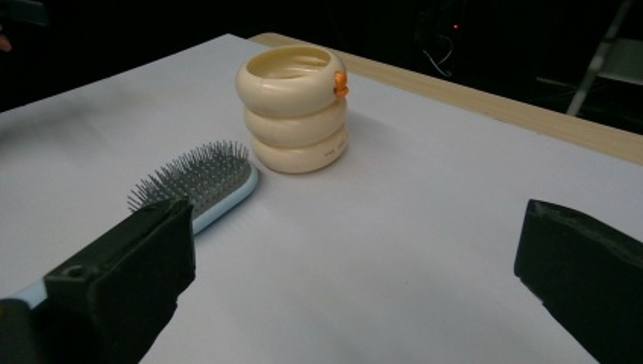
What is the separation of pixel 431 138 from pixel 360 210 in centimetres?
13.2

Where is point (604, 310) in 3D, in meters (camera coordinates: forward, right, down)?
(0.062, 0.054, 0.024)

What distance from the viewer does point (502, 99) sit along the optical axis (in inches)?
17.49

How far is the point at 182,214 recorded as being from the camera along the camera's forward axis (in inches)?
3.12

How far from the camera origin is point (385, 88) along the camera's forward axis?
45.2 centimetres

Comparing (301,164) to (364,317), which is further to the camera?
(301,164)

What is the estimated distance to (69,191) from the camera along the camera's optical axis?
0.35 metres

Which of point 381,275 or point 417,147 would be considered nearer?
point 381,275

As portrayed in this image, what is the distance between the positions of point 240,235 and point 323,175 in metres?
0.10

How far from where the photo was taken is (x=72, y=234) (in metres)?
0.30

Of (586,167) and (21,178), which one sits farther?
(21,178)

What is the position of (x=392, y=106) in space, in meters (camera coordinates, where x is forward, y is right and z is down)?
(0.415, 0.089, -0.094)

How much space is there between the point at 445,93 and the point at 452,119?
106 millimetres

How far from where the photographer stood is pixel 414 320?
0.701 ft

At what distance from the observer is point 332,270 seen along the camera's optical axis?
0.25m

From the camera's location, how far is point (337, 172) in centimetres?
33.2

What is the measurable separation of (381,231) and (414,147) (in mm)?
121
